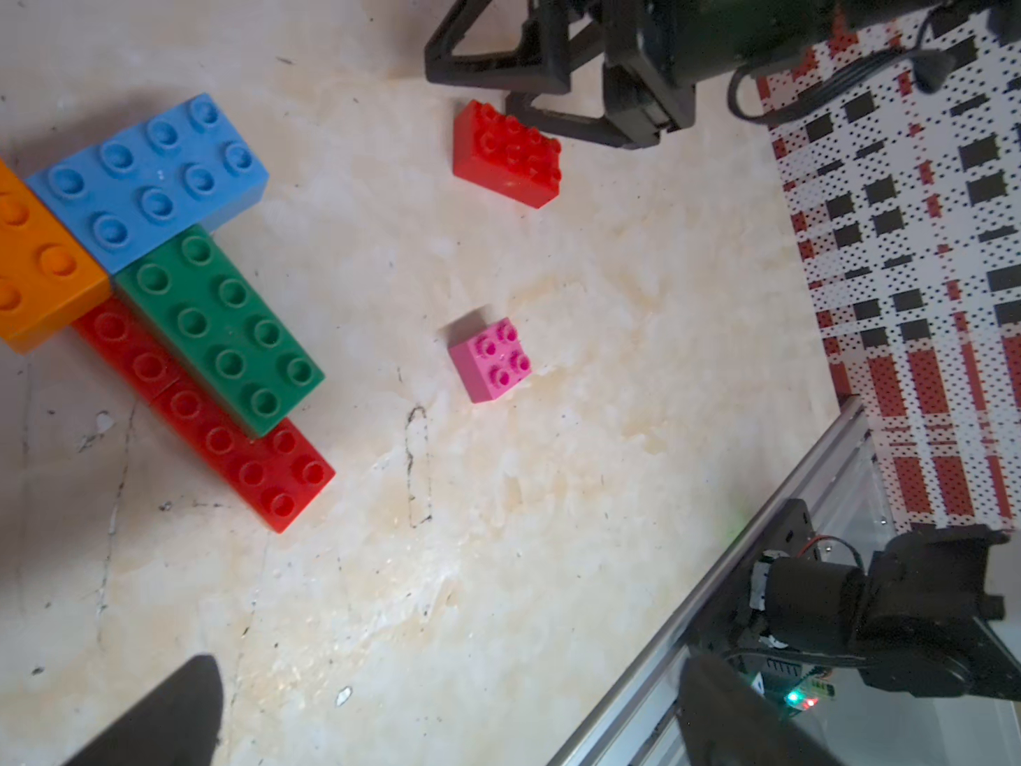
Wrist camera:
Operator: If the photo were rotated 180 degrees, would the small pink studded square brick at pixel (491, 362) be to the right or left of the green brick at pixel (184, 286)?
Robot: Left
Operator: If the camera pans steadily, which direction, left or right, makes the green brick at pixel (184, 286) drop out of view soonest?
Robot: Right
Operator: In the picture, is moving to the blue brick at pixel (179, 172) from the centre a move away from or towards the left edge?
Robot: Towards
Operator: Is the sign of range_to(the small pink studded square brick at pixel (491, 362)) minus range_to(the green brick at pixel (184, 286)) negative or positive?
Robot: Positive
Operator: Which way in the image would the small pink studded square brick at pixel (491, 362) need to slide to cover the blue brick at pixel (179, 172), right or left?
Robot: Left
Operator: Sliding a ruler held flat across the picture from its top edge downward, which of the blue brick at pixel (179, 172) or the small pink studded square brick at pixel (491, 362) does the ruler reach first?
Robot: The blue brick
